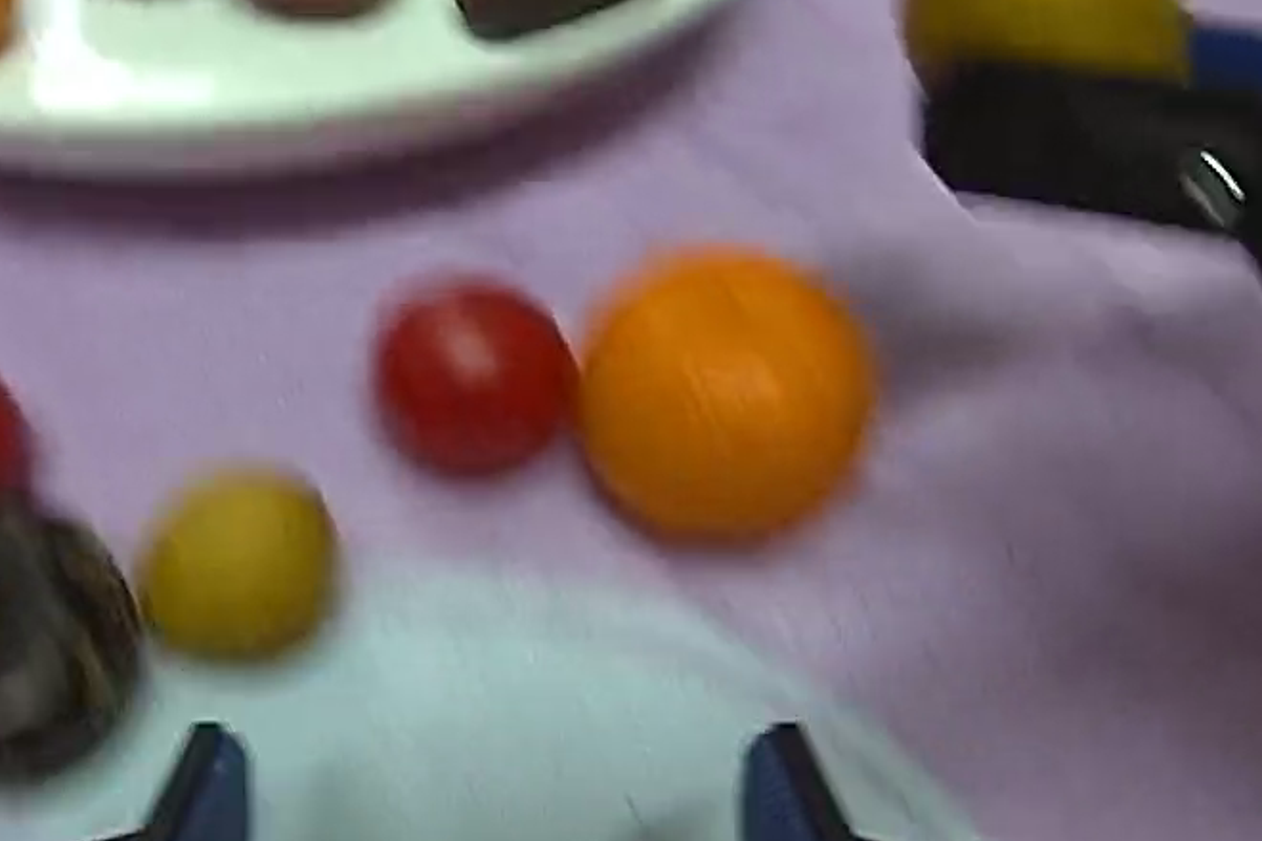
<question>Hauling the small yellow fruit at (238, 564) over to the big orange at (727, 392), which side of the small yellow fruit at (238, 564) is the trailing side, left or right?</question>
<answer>Left.</answer>
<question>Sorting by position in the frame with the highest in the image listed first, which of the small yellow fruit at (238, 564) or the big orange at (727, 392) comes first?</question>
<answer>The big orange.</answer>
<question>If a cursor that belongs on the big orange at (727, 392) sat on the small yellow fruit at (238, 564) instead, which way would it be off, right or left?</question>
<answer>Left.</answer>
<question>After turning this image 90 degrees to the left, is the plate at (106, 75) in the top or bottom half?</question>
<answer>Bottom.</answer>
